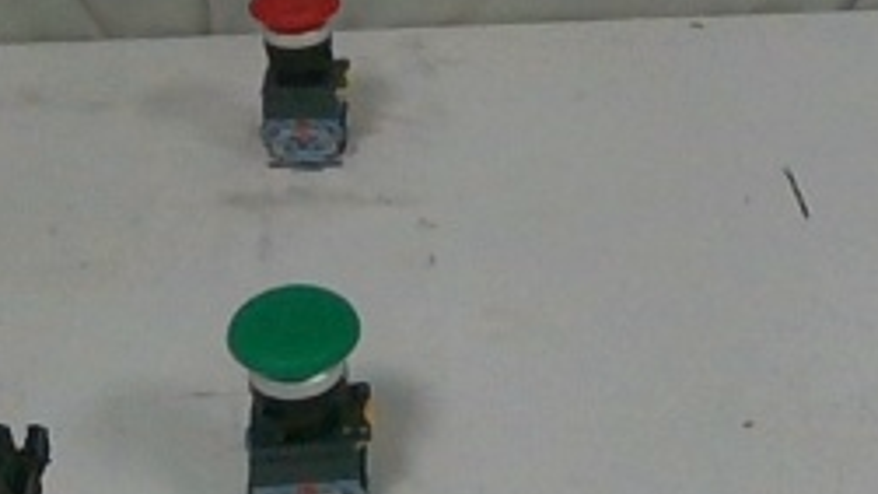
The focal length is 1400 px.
Q: On screen, must the green-capped button near column 295, row 331 move down or up to reach the red-capped button near column 295, row 5?
A: up
Q: Looking at the green-capped button near column 295, row 331, would the red-capped button near column 295, row 5 have to come closer to the camera or go farther from it to end up there?
A: closer
Q: Would a finger opening of 3 inches be wide enough for the green-capped button near column 295, row 331?
A: yep
